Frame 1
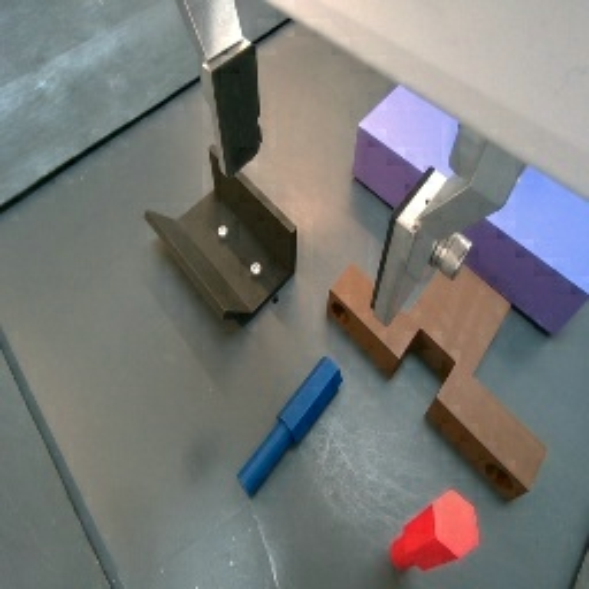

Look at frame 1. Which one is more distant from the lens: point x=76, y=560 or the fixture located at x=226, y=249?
fixture located at x=226, y=249
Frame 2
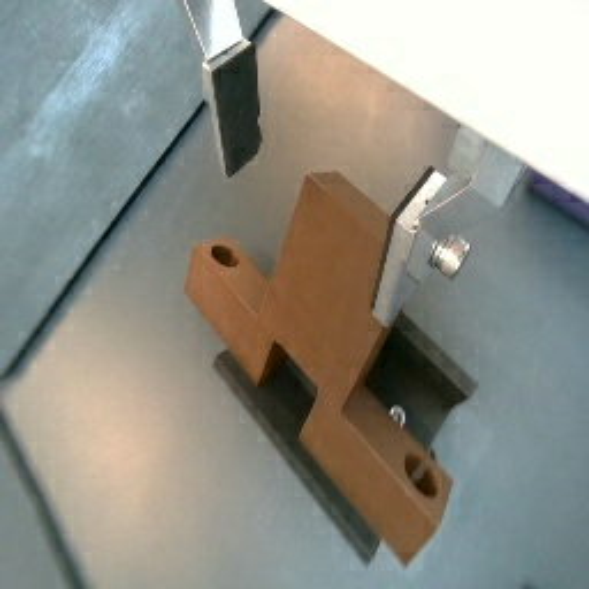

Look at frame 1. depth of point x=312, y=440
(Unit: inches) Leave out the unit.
11.2
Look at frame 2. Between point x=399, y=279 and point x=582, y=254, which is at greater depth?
point x=582, y=254
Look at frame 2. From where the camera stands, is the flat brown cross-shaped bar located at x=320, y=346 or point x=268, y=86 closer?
flat brown cross-shaped bar located at x=320, y=346
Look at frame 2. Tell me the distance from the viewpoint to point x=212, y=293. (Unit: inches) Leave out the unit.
8.9
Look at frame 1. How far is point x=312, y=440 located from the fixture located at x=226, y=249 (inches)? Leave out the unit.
6.4
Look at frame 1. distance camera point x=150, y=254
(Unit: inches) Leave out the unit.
14.3
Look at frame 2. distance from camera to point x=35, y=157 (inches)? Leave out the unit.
10.7
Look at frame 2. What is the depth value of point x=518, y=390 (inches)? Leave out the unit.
8.5
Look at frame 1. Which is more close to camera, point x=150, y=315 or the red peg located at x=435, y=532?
red peg located at x=435, y=532
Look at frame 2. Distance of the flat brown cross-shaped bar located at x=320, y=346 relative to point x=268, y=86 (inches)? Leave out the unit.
7.9
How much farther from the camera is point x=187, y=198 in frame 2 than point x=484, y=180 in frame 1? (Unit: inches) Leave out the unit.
8.2
